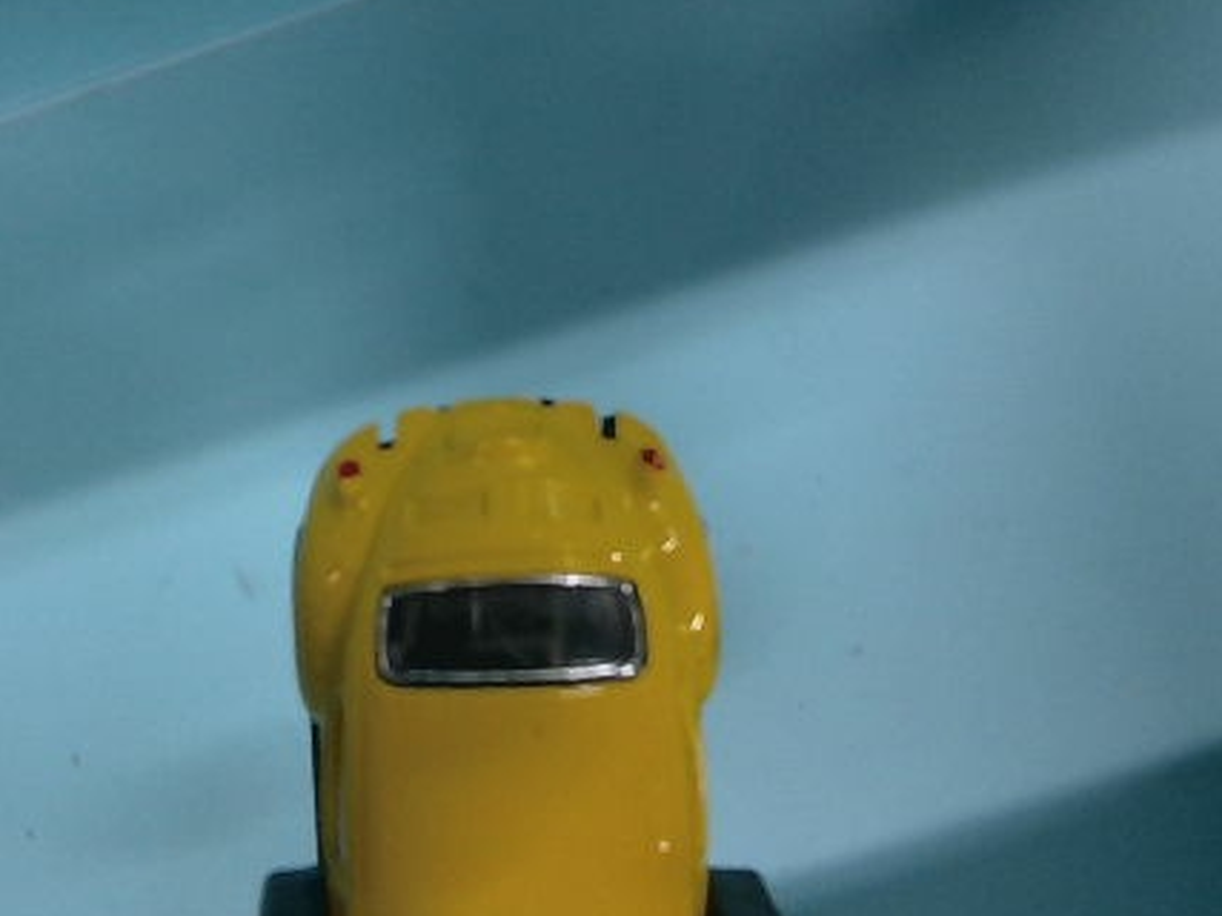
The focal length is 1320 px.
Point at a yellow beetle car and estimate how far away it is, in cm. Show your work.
Pixel: (507, 625)
Opposite edges: (315, 783), (702, 776)
Size in pixels = sqrt((702 - 315)^2 + (783 - 776)^2) = 387 px
Actual size: about 4.1 cm
Distance = focal length * actual size / size in pixels = 1320 * 4.1 / 387 = 14.0 cm
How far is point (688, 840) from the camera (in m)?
0.136
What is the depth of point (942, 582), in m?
0.216
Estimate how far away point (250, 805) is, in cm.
22.8
